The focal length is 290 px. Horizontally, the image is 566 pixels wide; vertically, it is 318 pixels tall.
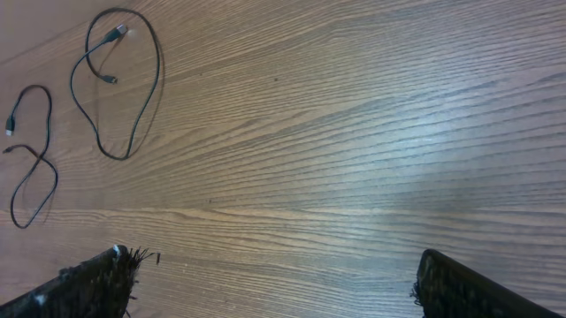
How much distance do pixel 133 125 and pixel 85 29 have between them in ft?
0.86

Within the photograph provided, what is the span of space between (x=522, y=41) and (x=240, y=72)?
1.020 ft

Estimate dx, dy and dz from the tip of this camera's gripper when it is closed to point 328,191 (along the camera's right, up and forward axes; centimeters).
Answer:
(5.7, -0.5, 24.3)

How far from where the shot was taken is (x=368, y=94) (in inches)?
12.66

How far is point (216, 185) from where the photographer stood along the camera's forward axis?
0.41 metres

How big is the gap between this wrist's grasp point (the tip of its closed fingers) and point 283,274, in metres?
0.29

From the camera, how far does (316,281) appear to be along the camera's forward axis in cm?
34.1

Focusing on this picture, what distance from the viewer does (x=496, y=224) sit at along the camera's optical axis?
0.867ft

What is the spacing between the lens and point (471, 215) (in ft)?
0.90

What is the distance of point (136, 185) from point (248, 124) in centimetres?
24.4

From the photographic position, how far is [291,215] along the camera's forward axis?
0.36 m

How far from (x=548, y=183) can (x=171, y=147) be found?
46.0 centimetres

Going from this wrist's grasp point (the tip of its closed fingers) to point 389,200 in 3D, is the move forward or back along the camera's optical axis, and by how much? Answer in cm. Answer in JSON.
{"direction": "forward", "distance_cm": 21.2}

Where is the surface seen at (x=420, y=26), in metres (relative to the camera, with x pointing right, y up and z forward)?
(0.148, 0.138, 0.300)

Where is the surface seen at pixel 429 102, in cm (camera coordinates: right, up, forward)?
(15.3, 5.7, 29.3)

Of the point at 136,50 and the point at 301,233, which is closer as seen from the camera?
the point at 301,233

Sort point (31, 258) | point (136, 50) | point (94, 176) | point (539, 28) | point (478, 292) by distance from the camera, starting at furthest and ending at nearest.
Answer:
point (31, 258) → point (94, 176) → point (136, 50) → point (539, 28) → point (478, 292)

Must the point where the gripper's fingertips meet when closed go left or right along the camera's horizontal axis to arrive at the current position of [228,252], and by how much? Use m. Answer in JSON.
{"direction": "left", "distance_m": 0.072}

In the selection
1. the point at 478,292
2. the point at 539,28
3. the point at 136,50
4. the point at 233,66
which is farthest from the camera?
the point at 136,50

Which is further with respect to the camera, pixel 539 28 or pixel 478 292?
pixel 539 28

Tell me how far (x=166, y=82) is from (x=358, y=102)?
31.5 centimetres

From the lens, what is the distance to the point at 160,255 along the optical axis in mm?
458

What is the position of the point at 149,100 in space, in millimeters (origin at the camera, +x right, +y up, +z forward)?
(-223, 97, 484)

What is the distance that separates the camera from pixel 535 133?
254 mm

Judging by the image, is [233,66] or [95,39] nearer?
[233,66]

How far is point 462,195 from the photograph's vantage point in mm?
277

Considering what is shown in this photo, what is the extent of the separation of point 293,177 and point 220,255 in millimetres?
158
